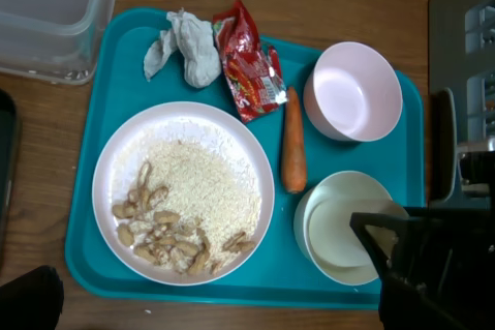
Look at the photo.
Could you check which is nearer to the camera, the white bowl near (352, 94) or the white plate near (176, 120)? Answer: the white plate
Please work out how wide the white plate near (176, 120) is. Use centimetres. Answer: 18.6 centimetres
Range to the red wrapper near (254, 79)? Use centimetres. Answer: 37.7 centimetres
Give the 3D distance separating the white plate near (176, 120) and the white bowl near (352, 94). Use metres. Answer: 0.231 metres
